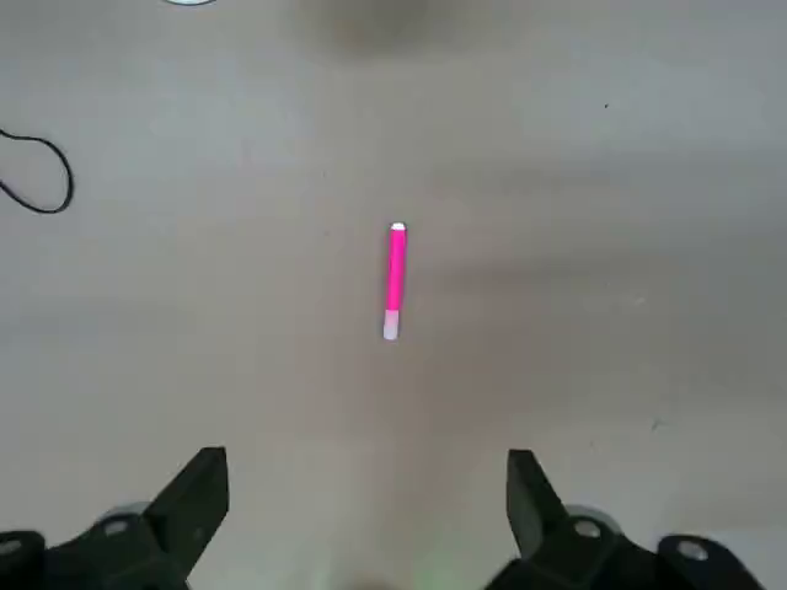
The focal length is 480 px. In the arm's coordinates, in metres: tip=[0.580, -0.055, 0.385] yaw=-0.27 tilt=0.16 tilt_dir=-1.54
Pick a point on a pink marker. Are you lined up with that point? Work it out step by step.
Pink marker: pixel (397, 246)
Spot straight below the gripper: (377, 251)
Error right in the picture: about 0.022 m
Error up in the picture: about 0.006 m
Picture right, in the arm's axes = (cos(yaw), sin(yaw)) = (cos(-0.27), sin(-0.27)) = (0.964, -0.267)
Picture up, in the arm's axes = (-sin(yaw), cos(yaw)) = (0.267, 0.964)
Move = error right * picture right + error up * picture up = 0.022 * (0.964, -0.267) + 0.006 * (0.267, 0.964) = (0.023, 0.000) m
Target = tip + move = (0.580, -0.055) + (0.023, 0.000) = (0.603, -0.055) m
Distance to move = sqrt(0.023^2 + 0.000^2) = 0.023 m
Lined up (within 0.02 m)? 0.023 >= 0.02, so no
